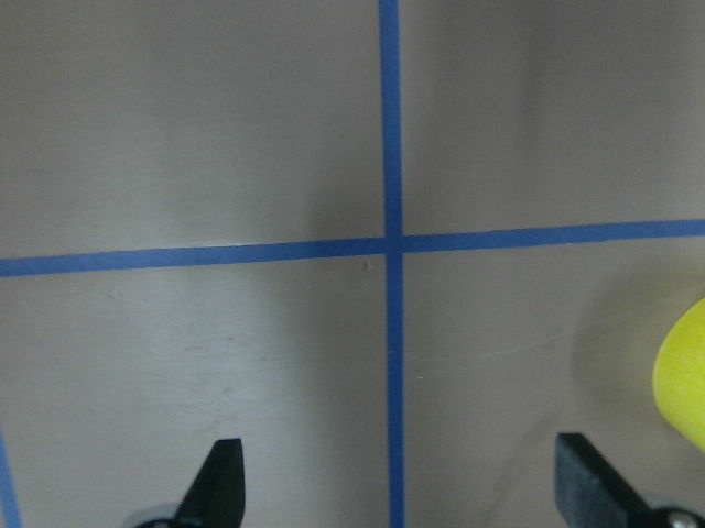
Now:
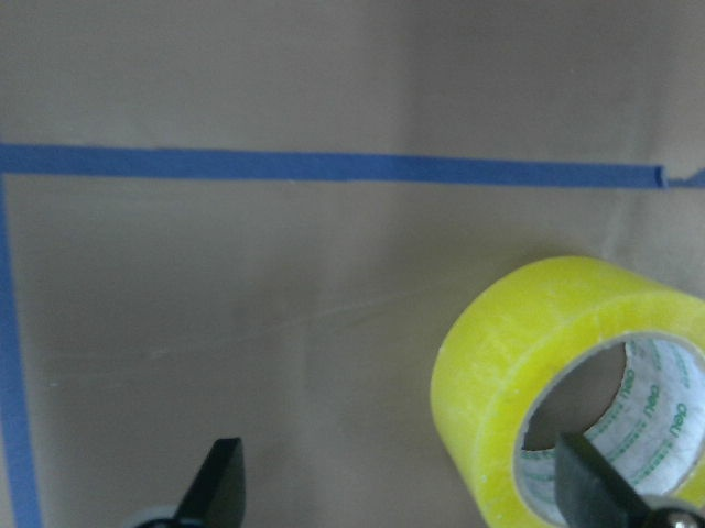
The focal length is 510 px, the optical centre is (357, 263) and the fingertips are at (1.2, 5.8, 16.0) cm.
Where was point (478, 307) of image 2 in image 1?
[689, 318]
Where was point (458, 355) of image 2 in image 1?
[681, 351]
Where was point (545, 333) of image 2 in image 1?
out of view
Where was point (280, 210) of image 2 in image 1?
[559, 262]
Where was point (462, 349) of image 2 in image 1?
[683, 346]
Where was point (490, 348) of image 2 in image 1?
out of view
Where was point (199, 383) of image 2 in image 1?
[507, 374]
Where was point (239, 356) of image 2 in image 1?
[531, 356]
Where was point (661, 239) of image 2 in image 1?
out of view
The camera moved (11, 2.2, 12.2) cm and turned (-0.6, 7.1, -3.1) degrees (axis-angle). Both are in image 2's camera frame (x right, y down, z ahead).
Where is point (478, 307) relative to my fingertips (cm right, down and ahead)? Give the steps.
Same point in image 1: (689, 318)
Lens distortion: small
Corrected for the turn = (689, 318) rotated by (0.6, -7.1, 3.1) degrees = (602, 324)
Disparity in x = 602 - 478 = 124 px
Pixels from centre = 602 - 357 = 245 px
Depth = (focal length × move right - pixels from centre × move ahead) / disparity = (510 × 11 - 245 × 12.2) / 124 = (5610 - 2989) / 124 = 2621 / 124 = 21.1 cm
Right of the camera = (x - centre x) × depth / focal length = (478 - 357) × 21.1 / 510 = 5.0 cm
Down from the camera = (y - centre y) × depth / focal length = (307 - 263) × 21.1 / 510 = 1.8 cm
From the fingertips = (right, down, depth) - fingertips = (5.0, 1.8, 21.1) - (1.2, 5.8, 16.0) = (3.8, -4.0, 5.1) cm
Is that point where the fingertips would close? no
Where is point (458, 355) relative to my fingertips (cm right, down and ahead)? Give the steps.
Same point in image 1: (681, 351)
Lens distortion: small
Corrected for the turn = (681, 351) rotated by (0.6, -7.1, 3.1) degrees = (593, 354)
Disparity in x = 593 - 458 = 135 px
Pixels from centre = 593 - 357 = 236 px
Depth = (focal length × move right - pixels from centre × move ahead) / disparity = (510 × 11 - 236 × 12.2) / 135 = (5610 - 2879.2) / 135 = 2730.8 / 135 = 20.2 cm
Right of the camera = (x - centre x) × depth / focal length = (458 - 357) × 20.2 / 510 = 4.0 cm
Down from the camera = (y - centre y) × depth / focal length = (355 - 263) × 20.2 / 510 = 3.6 cm
From the fingertips = (right, down, depth) - fingertips = (4.0, 3.6, 20.2) - (1.2, 5.8, 16.0) = (2.8, -2.2, 4.2) cm
Is that point where the fingertips would close? no
